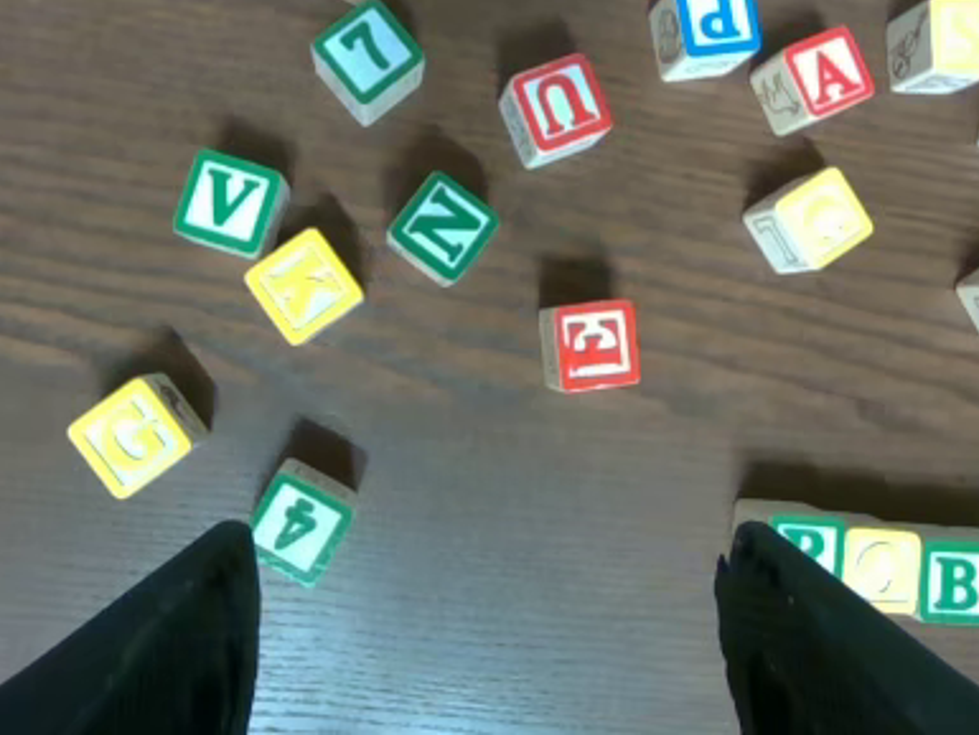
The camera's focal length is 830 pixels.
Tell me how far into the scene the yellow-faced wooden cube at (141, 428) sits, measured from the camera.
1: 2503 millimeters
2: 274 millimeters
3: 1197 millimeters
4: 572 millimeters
2
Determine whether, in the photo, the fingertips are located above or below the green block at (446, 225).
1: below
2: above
1
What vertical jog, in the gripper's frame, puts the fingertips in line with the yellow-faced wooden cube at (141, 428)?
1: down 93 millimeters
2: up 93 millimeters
1
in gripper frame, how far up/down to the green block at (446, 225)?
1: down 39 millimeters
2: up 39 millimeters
1
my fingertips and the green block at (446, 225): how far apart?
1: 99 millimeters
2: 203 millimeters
2
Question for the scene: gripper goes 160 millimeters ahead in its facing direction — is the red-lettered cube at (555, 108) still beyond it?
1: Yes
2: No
1
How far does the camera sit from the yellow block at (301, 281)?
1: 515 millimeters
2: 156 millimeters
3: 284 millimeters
3
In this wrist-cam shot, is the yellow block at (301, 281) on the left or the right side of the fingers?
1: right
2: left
2
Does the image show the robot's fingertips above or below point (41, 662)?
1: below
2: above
2
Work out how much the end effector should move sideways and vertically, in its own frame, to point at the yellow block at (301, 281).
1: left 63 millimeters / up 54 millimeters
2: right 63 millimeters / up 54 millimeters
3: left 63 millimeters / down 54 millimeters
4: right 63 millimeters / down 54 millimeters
3
